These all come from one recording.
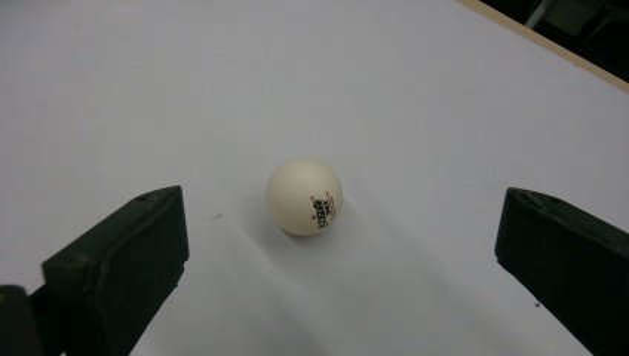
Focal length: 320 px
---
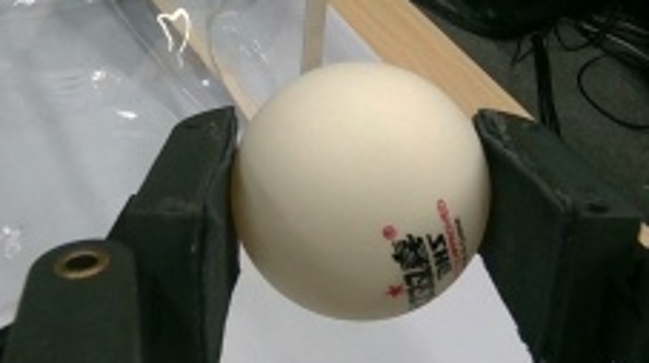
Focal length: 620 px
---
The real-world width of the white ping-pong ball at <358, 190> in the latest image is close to 37 mm.
